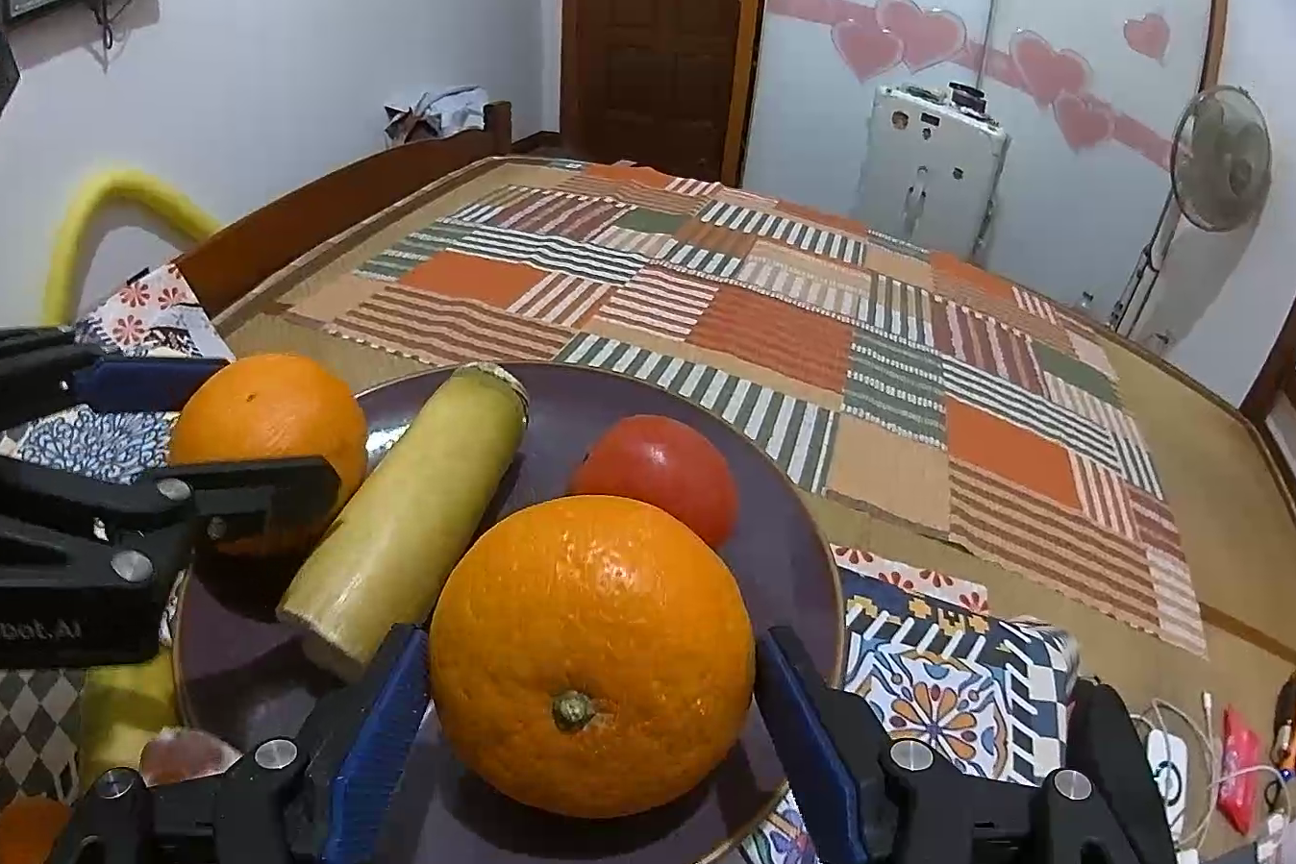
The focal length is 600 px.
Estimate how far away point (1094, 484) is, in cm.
50.5
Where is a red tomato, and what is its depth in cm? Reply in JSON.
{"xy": [659, 475], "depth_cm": 14.8}
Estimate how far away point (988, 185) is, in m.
1.080
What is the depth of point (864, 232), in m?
0.947
